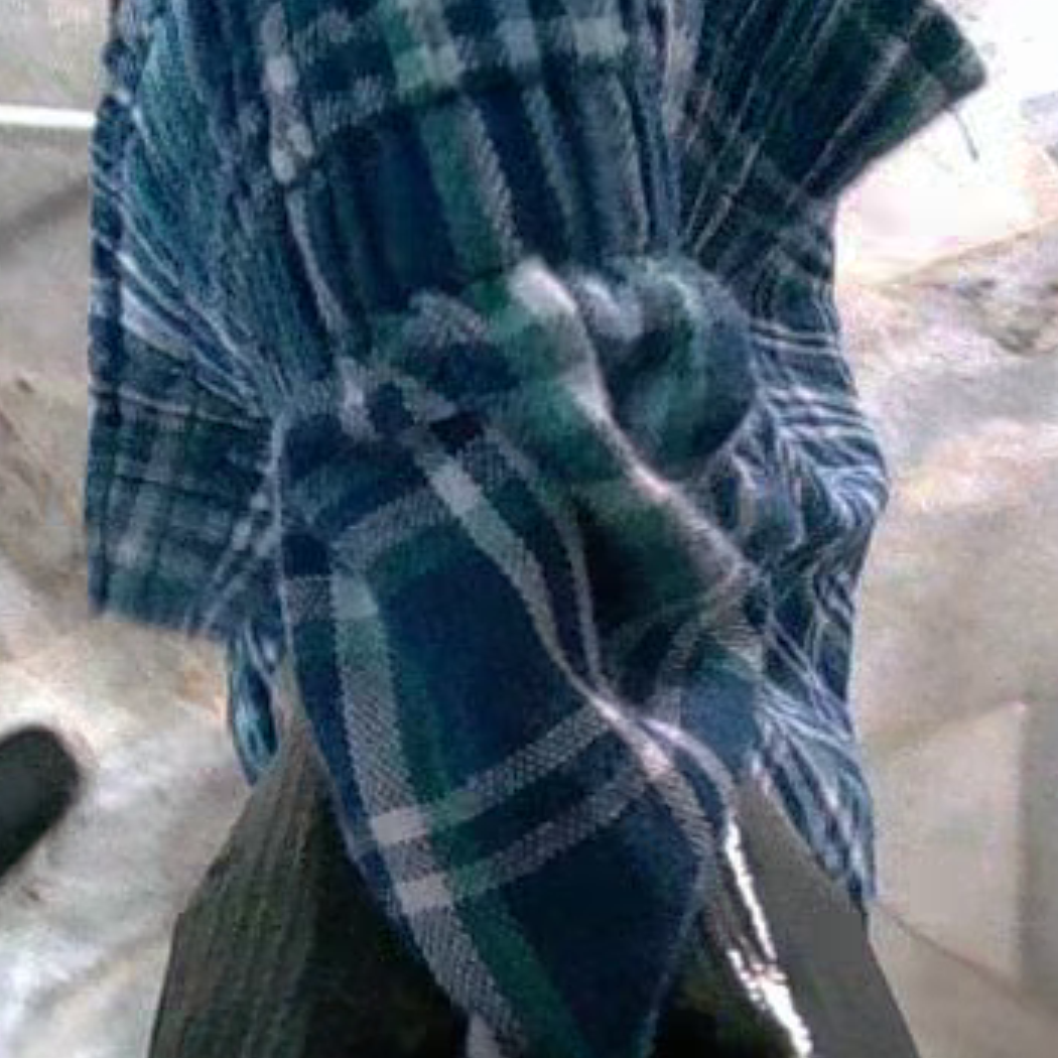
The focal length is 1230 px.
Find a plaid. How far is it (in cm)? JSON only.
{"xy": [482, 427], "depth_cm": 6.6}
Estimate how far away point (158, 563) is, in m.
0.145
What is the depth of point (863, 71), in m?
0.127
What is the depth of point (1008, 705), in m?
0.762
